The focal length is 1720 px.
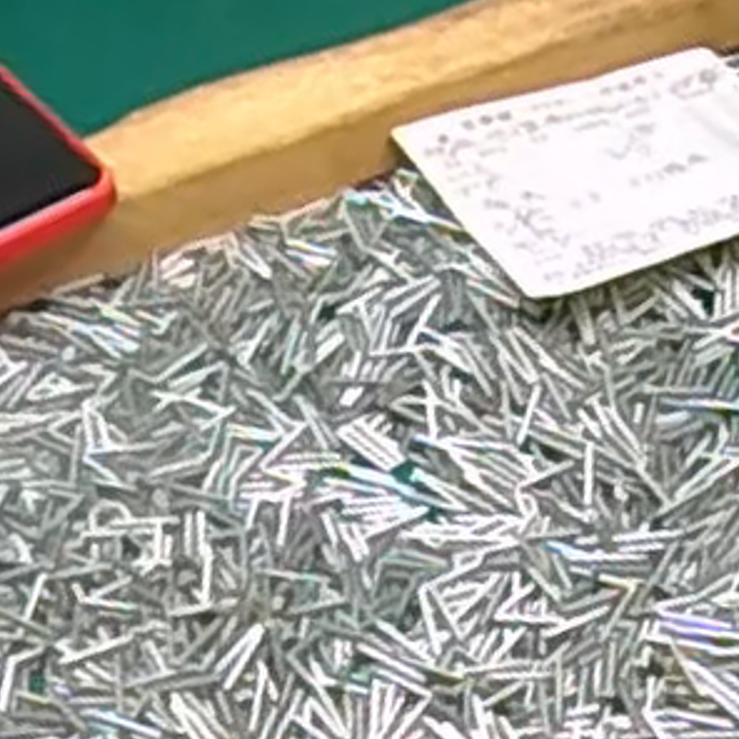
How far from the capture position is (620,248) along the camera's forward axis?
0.47 meters

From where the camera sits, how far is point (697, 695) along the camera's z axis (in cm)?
38.4

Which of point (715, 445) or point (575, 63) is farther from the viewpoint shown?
point (575, 63)

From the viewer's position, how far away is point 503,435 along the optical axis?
450mm

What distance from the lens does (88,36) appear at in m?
0.59

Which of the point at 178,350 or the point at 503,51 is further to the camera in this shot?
the point at 503,51

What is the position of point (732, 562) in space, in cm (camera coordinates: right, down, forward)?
(8.9, 4.7, 41.4)

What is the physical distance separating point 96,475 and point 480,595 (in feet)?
0.34

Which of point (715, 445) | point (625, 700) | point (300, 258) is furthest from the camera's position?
point (300, 258)

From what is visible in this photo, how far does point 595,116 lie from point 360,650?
0.635ft

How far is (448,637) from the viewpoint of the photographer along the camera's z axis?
0.40m

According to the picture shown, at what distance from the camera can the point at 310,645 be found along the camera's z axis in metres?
0.41

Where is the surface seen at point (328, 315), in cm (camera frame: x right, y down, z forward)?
(-1.1, -1.5, 47.9)

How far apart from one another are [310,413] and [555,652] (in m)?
0.10

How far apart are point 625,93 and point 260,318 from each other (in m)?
0.13

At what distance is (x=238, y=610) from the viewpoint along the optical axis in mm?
414

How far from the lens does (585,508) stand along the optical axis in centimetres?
42.9

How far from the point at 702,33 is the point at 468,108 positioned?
8.3cm

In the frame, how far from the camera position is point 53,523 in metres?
0.43

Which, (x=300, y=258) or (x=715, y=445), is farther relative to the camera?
(x=300, y=258)

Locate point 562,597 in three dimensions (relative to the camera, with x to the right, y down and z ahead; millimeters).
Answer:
(46, 55, 409)

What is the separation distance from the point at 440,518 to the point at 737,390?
0.09m

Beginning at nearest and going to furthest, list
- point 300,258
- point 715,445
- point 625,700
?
point 625,700
point 715,445
point 300,258
